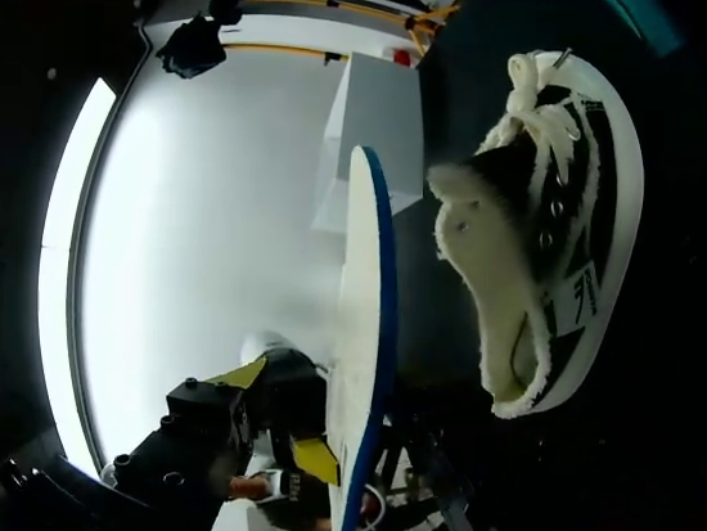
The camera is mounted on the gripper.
How far is the point at [379, 37] to the black-and-white shoe at [549, 257]? Round it.
About 8 feet.
Find the distance between the point at [126, 309] and the camera. Round it.
About 4 feet.
How far is the point at [179, 287] from me, looking through this camera? Round it.
About 4 feet.
